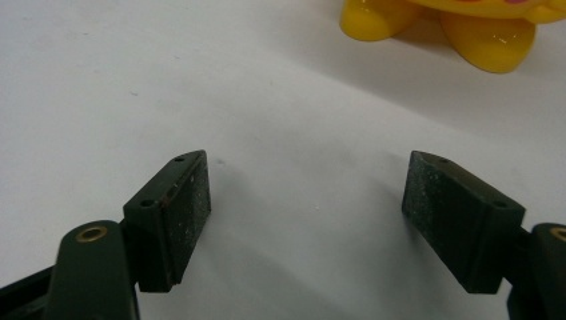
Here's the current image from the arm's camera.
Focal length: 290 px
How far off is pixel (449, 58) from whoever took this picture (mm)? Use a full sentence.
In camera coordinates, pixel (449, 58) has a depth of 140 mm.
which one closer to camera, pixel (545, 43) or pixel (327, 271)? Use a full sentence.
Between pixel (545, 43) and pixel (327, 271), the one that comes first in depth is pixel (327, 271).
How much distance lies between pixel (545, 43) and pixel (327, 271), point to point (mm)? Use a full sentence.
The segment joining pixel (545, 43) and pixel (327, 271) has a length of 160 mm.
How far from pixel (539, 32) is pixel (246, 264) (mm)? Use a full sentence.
Between pixel (246, 264) and pixel (539, 32), the distance is 184 mm.
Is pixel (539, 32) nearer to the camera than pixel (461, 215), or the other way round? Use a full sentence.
Measured from the camera, the closer of pixel (461, 215) and pixel (539, 32) is pixel (461, 215).
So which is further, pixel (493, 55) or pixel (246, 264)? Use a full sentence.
Comparing pixel (493, 55) with pixel (246, 264), the object at greater depth is pixel (493, 55).
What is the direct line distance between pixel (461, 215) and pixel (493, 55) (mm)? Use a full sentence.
From pixel (461, 215) to pixel (493, 55) it is 102 mm.
